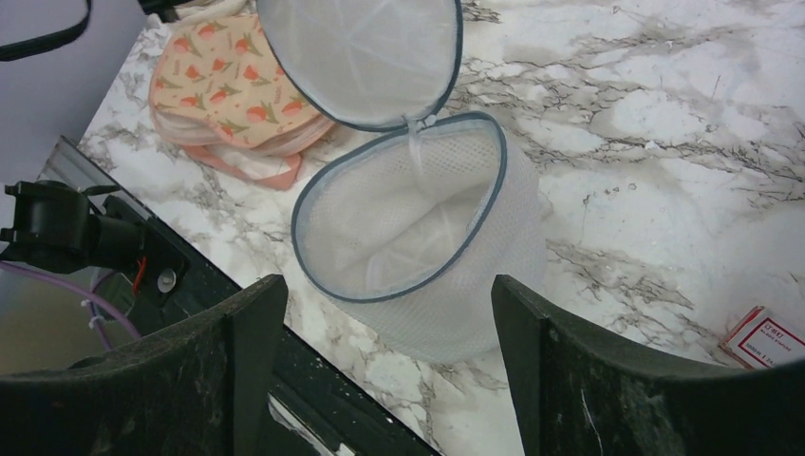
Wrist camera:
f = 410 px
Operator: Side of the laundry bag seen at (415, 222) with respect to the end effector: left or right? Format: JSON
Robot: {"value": "right"}
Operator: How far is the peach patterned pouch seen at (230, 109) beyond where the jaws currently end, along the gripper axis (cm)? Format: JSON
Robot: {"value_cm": 33.9}
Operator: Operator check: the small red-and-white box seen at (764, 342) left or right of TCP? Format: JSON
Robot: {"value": "right"}
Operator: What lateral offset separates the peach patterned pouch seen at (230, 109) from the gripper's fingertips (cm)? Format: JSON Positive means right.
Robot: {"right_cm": -19.6}
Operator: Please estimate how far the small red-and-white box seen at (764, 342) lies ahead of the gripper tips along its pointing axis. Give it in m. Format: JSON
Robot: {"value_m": 0.031}
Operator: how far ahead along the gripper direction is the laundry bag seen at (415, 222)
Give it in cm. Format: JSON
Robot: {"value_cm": 15.5}
